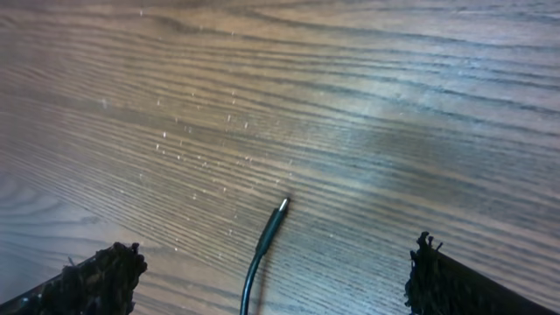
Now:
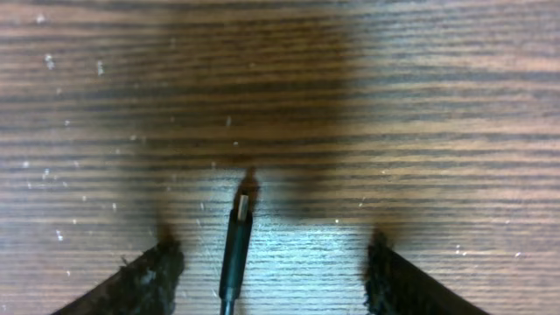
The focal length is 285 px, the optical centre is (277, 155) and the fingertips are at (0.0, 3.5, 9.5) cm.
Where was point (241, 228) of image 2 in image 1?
[279, 213]
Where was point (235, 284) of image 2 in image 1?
[265, 246]
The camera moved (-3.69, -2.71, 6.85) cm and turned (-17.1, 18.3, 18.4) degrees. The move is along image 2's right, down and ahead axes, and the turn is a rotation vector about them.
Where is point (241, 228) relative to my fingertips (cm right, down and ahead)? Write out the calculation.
Match in image 1: (279, 213)
Lens distortion: small
With the camera's turn undone = (279, 213) rotated by (17.1, -18.3, -18.4) degrees = (192, 140)
Shift in y = 140 − 228 = -88 px
Pixels from centre = 140 − 155 = -15 px
Depth = (focal length × move down − pixels from centre × move ahead) ÷ shift = (285 × (-2.71) − (-15) × 6.85) ÷ (-88) = (-772.35 − (-102.75)) ÷ (-88) = -669.6 ÷ (-88) = 7.6 cm
Right of the camera = (x − centre x) × depth ÷ focal length = (241 − 277) × 7.6 ÷ 285 = -1.0 cm
Down from the camera = (y − centre y) × depth ÷ focal length = (228 − 155) × 7.6 ÷ 285 = 1.9 cm
From the fingertips = (right, down, depth) − fingertips = (-1.0, 1.9, 7.6) − (0.0, 3.5, 9.5) = (-1.0, -1.6, -1.9) cm
Between the fingers? no
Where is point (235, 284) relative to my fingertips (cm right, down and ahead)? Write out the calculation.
Match in image 1: (265, 246)
Lens distortion: small
With the camera's turn undone = (265, 246) rotated by (17.1, -18.3, -18.4) degrees = (190, 175)
Shift in y = 175 − 284 = -109 px
Pixels from centre = 175 − 155 = 20 px
Depth = (focal length × move down − pixels from centre × move ahead) ÷ shift = (285 × (-2.71) − 20 × 6.85) ÷ (-109) = (-772.35 − 137) ÷ (-109) = -909.35 ÷ (-109) = 8.3 cm
Right of the camera = (x − centre x) × depth ÷ focal length = (235 − 277) × 8.3 ÷ 285 = -1.2 cm
Down from the camera = (y − centre y) × depth ÷ focal length = (284 − 155) × 8.3 ÷ 285 = 3.8 cm
From the fingertips = (right, down, depth) − fingertips = (-1.2, 3.8, 8.3) − (0.0, 3.5, 9.5) = (-1.2, 0.3, -1.2) cm
Between the fingers? yes
